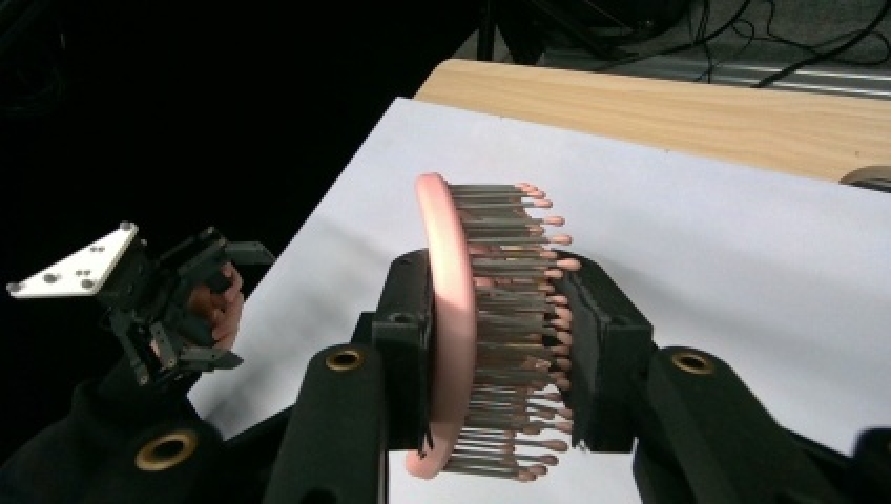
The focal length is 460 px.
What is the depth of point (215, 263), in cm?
40.8
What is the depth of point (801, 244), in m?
0.33
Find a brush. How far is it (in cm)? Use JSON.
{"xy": [503, 313], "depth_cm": 9.3}
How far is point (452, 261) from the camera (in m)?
0.09
